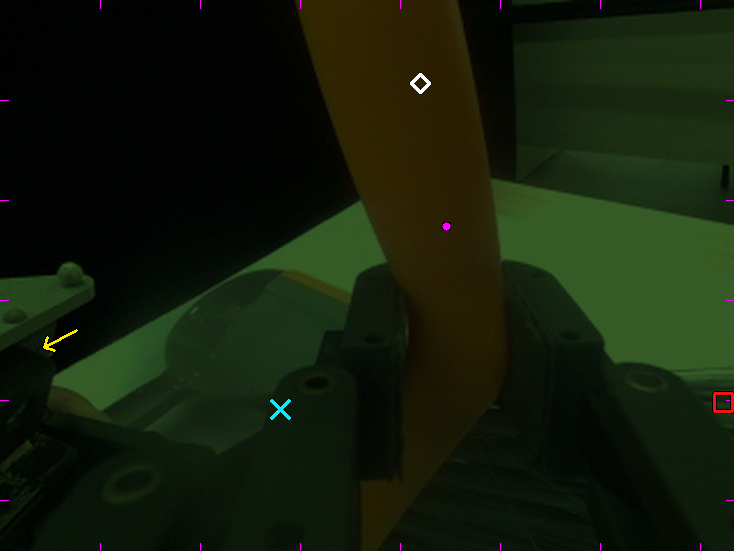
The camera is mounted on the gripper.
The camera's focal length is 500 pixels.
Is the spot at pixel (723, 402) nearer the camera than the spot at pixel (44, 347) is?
no
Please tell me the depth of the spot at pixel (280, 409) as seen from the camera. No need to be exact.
approximately 0.06 m
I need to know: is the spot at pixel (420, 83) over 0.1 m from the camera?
no
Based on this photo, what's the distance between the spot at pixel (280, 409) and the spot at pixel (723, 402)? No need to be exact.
approximately 0.28 m
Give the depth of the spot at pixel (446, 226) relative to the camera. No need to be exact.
approximately 0.08 m
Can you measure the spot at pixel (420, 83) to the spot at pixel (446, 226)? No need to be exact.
approximately 0.02 m
